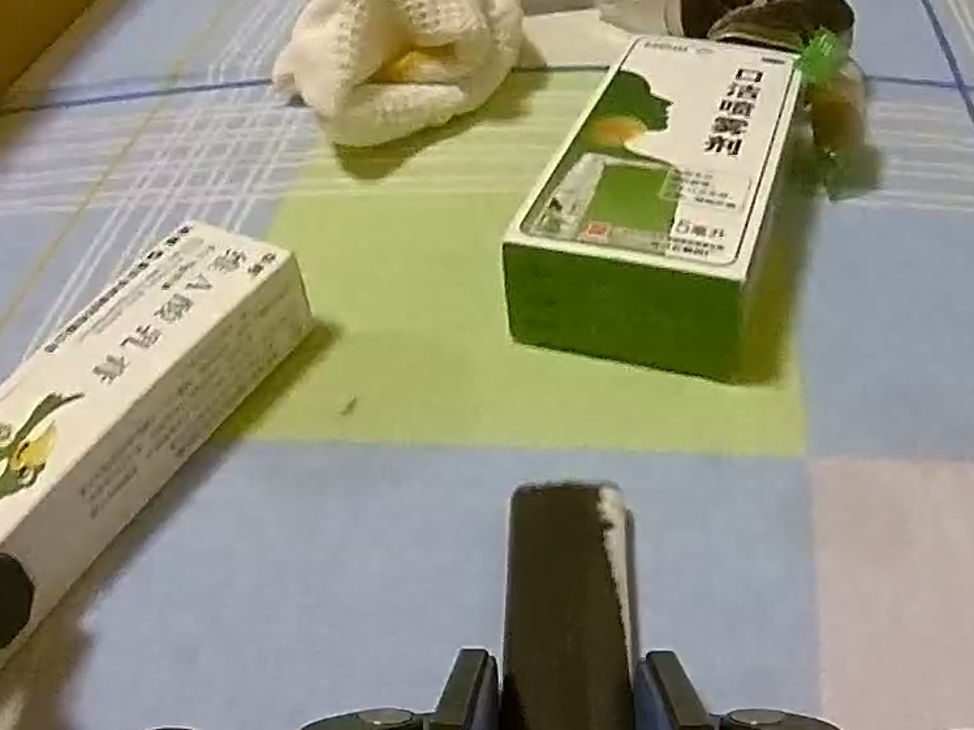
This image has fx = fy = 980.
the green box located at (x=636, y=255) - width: 5.6 cm
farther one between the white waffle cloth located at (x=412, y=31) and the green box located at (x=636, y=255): the white waffle cloth
